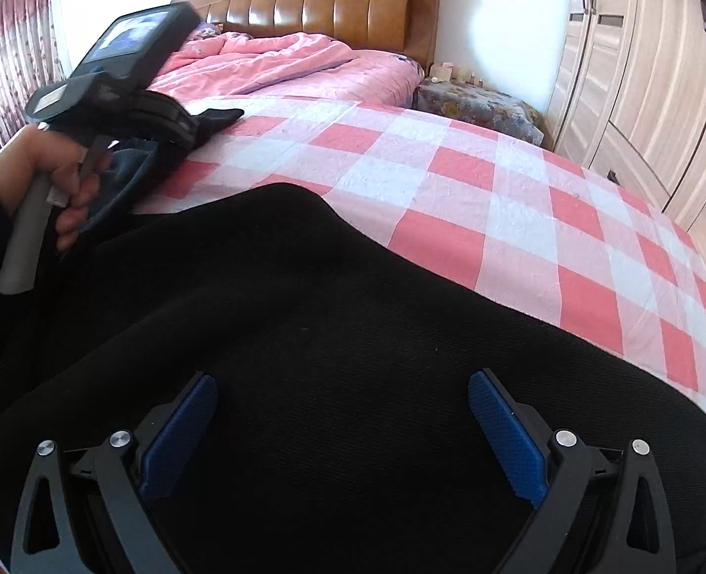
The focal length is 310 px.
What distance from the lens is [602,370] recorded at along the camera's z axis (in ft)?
0.361

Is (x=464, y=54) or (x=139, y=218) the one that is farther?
(x=464, y=54)

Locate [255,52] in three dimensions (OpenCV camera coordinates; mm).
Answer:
(-395, -978, 963)

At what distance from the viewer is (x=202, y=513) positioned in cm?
8.2

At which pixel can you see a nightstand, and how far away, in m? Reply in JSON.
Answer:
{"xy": [480, 104], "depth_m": 0.968}

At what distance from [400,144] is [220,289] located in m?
0.210

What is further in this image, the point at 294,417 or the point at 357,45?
the point at 357,45

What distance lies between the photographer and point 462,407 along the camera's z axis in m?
0.111

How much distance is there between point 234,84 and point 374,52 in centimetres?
67.7

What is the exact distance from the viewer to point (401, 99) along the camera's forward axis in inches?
35.64

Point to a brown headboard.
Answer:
(331, 9)

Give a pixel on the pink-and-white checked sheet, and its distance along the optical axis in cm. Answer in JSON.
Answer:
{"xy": [490, 193], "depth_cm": 22.0}

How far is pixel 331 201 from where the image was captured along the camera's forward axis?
20.7 cm

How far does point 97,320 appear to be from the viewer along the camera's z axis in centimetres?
13.5

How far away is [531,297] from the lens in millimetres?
160

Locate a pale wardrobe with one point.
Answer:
(649,84)

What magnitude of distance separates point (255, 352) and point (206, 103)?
44.1 centimetres

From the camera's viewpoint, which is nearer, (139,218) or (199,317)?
(199,317)

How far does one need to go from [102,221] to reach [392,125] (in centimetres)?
29.0

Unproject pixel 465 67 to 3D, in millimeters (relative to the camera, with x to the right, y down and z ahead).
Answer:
(552, -1058, 1141)

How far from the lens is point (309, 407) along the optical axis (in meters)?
0.111
